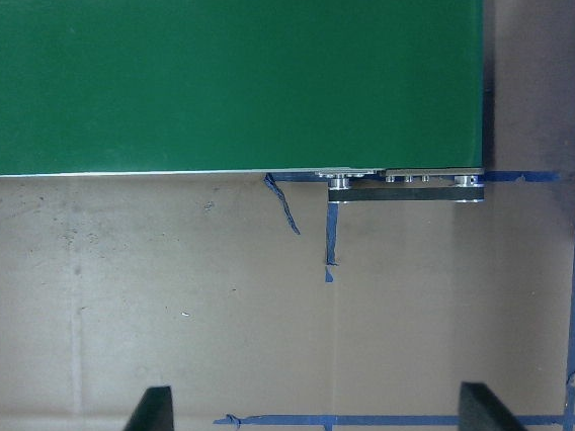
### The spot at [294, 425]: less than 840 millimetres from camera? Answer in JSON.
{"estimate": true}

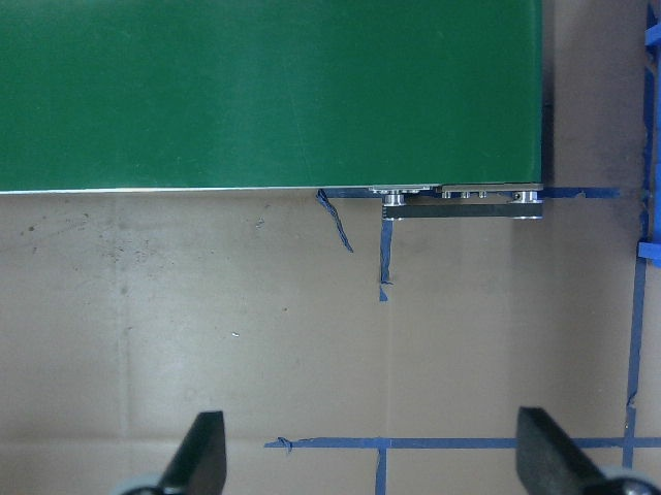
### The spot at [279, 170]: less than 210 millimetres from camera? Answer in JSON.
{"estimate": false}

